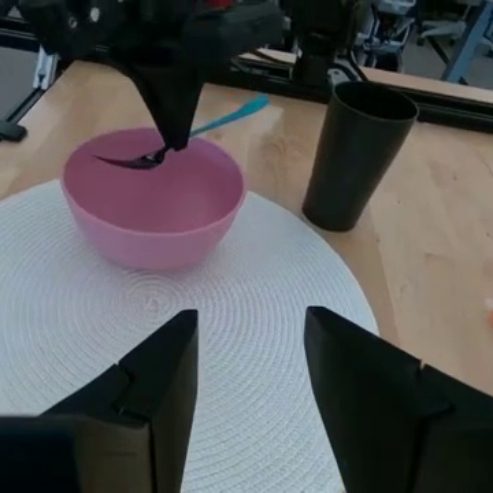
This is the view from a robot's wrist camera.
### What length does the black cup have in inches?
5.6

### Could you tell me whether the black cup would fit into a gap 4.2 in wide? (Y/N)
Y

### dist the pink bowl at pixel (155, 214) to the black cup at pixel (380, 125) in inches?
8.3

